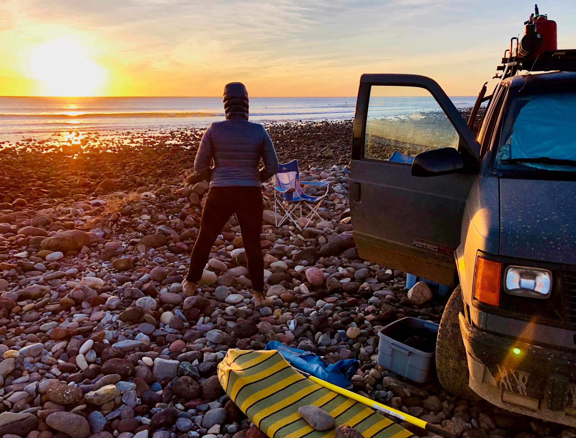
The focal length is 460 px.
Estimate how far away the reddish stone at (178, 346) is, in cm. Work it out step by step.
Opposite edges: (169, 346), (185, 346)
Physical span ≈ 14.7 cm
Span in the image = 185 − 169 = 16 px
Distance from the camera = focal length × physical span / span in the image = 460 × 14.7 / 16 = 422.6 cm
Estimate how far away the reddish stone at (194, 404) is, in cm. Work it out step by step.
Opposite edges: (185, 407), (201, 399)
Physical span ≈ 13.2 cm
Span in the image = √((201 − 185)² + (407 − 399)²) = 18 px
Distance from the camera = focal length × physical span / span in the image = 460 × 13.2 / 18 = 337.3 cm
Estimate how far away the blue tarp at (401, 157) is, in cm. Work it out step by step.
Opposite edges: (390, 155), (412, 162)
Physical span ≈ 20.6 cm
Span in the image = √((412 − 390)² + (162 − 155)²) = 23 px
Distance from the camera = focal length × physical span / span in the image = 460 × 20.6 / 23 = 412.0 cm
